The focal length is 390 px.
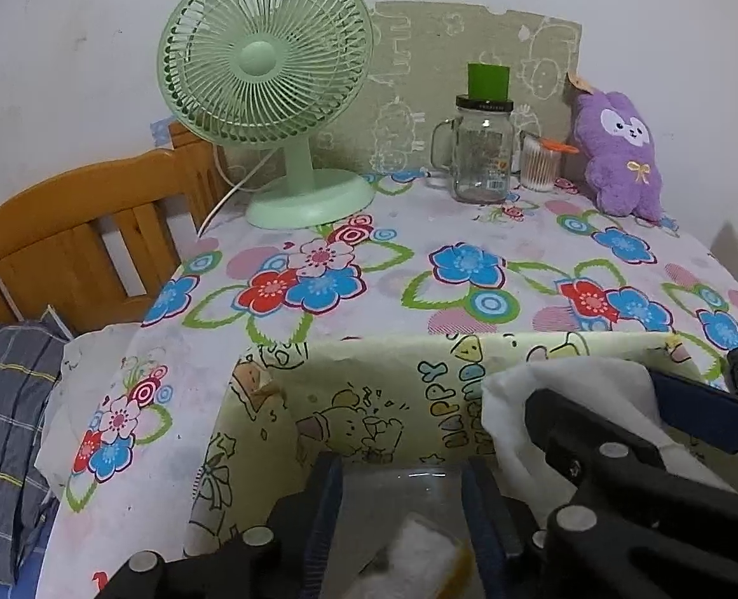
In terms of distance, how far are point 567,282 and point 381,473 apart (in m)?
0.263

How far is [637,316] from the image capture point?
296 millimetres

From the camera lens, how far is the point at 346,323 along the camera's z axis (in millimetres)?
314

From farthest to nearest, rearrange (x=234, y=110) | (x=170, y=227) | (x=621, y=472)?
1. (x=170, y=227)
2. (x=234, y=110)
3. (x=621, y=472)

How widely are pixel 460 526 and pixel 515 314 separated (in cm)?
18.9

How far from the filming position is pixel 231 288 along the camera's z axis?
0.373 m

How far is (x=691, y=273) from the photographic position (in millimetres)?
355

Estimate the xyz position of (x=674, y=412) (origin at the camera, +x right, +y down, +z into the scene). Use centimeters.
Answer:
(10.9, 3.6, 10.4)

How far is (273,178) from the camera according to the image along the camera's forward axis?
22.98 inches

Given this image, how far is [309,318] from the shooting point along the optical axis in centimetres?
32.2

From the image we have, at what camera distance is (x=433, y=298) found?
33.1 cm

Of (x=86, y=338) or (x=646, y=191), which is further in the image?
(x=86, y=338)

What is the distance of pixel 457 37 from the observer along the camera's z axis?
476 mm

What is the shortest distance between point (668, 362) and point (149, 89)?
71.2cm

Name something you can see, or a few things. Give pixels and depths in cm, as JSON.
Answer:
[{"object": "tissue pack", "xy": [395, 592], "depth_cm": 8.5}]

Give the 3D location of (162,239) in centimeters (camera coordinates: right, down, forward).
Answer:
(-36.9, -11.9, 63.0)

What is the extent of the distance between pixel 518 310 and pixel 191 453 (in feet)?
0.895

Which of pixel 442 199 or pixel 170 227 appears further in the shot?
pixel 170 227
